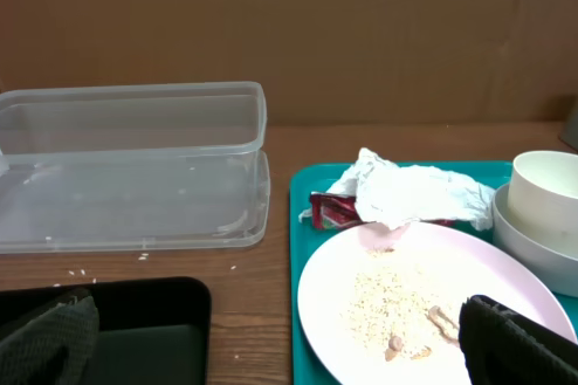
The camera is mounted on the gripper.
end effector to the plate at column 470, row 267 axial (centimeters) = 18.1
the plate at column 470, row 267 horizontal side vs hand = right
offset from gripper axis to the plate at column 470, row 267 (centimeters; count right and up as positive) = 15.8, -13.6
